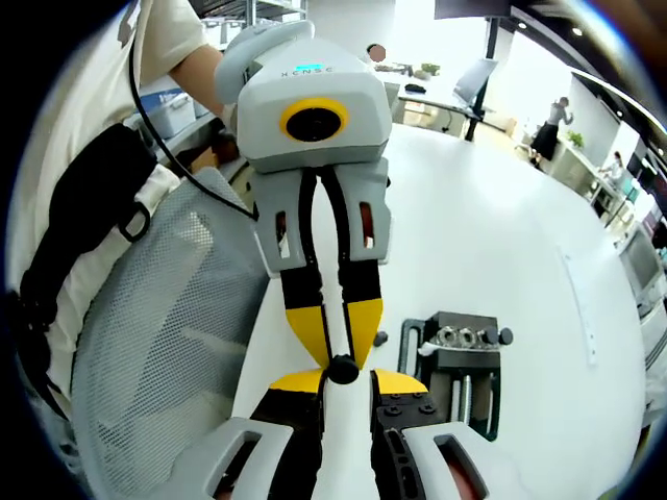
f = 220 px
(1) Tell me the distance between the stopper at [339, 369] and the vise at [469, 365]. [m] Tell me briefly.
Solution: Approximately 0.150 m.
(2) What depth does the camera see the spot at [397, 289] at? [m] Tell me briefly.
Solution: About 0.281 m from the camera.
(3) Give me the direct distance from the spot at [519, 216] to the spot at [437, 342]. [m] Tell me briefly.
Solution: Roughly 0.413 m.
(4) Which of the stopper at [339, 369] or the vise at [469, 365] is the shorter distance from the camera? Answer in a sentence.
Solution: That would be the stopper.
